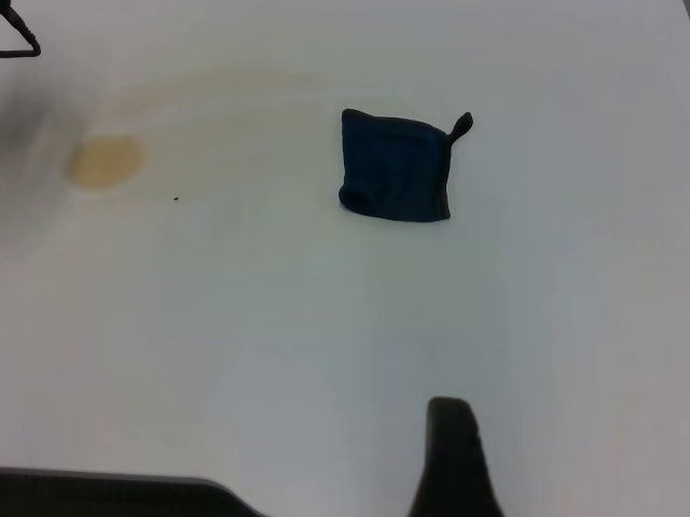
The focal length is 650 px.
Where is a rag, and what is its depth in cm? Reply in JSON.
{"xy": [395, 166], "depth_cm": 60.3}
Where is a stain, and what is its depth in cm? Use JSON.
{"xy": [106, 163], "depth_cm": 61.6}
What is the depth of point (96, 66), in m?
0.686
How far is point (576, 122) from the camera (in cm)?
63.9
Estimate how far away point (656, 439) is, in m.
0.471
